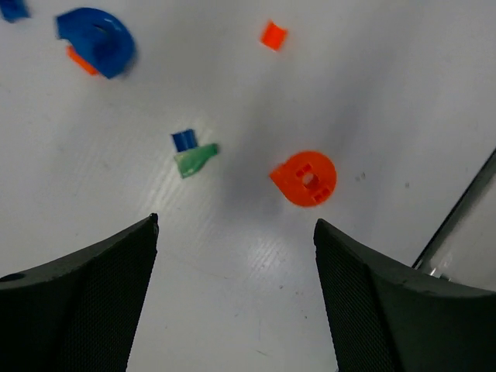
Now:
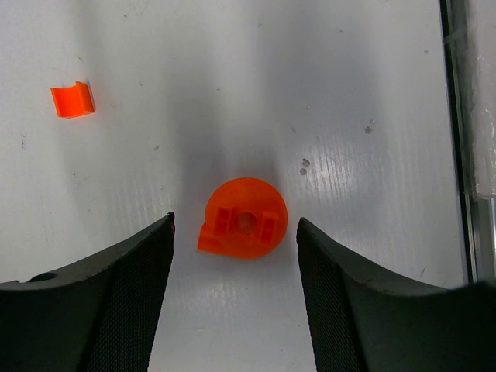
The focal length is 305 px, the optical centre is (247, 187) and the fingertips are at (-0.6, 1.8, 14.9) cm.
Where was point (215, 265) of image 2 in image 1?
[273, 196]
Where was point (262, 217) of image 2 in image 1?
[322, 185]
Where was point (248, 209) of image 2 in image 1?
[317, 175]
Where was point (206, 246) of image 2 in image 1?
[275, 178]
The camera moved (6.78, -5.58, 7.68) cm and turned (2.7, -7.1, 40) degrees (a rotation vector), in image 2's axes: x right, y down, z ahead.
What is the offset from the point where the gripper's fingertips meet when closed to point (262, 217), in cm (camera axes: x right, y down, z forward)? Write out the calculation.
Same point in image 1: (322, 185)
Lens distortion: small
Corrected for the turn = (322, 185) rotated by (-2.7, 7.1, -40) degrees = (345, 136)
Disparity in x = 345 - 262 = 83 px
Pixels from centre = 345 - 247 = 98 px
Depth = (focal length · move right - pixels from centre · move ahead) / disparity = (305 · 6.78 - 98 · 7.68) / 83 = (2067.9 - 752.64) / 83 = 1315.26 / 83 = 15.8 cm
Right of the camera = (x - centre x) · depth / focal length = (262 - 247) · 15.8 / 305 = 0.8 cm
Down from the camera = (y - centre y) · depth / focal length = (217 - 187) · 15.8 / 305 = 1.6 cm
From the fingertips = (right, down, depth) - fingertips = (0.8, 1.6, 15.8) - (-0.6, 1.8, 14.9) = (1.4, -0.2, 0.9) cm
If I closed now, would that point be between the fingertips? maybe
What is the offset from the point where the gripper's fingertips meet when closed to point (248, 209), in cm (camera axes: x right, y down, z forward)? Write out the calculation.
Same point in image 1: (317, 175)
Lens distortion: small
Corrected for the turn = (317, 175) rotated by (-2.7, 7.1, -40) degrees = (334, 132)
Disparity in x = 334 - 248 = 86 px
Pixels from centre = 334 - 247 = 87 px
Depth = (focal length · move right - pixels from centre · move ahead) / disparity = (305 · 6.78 - 87 · 7.68) / 86 = (2067.9 - 668.16) / 86 = 1399.74 / 86 = 16.3 cm
Right of the camera = (x - centre x) · depth / focal length = (248 - 247) · 16.3 / 305 = 0.1 cm
Down from the camera = (y - centre y) · depth / focal length = (209 - 187) · 16.3 / 305 = 1.2 cm
From the fingertips = (right, down, depth) - fingertips = (0.1, 1.2, 16.3) - (-0.6, 1.8, 14.9) = (0.7, -0.6, 1.4) cm
If I closed now, would that point be between the fingertips? maybe
